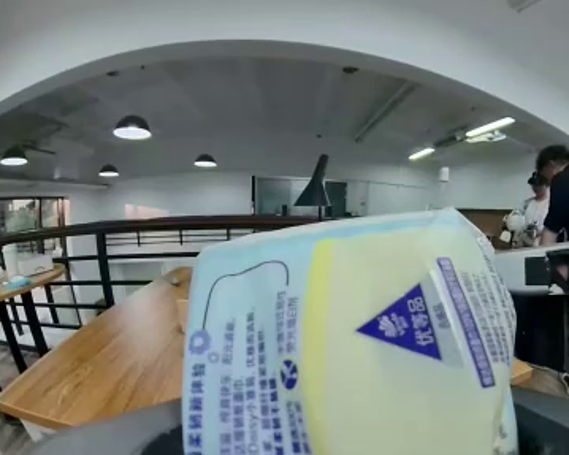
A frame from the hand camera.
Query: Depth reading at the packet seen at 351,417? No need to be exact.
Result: 2 inches
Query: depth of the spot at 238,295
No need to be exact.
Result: 3 inches
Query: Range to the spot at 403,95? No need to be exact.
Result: 142 inches
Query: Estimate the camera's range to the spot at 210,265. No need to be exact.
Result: 4 inches
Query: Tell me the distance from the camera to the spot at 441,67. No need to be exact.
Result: 55 inches
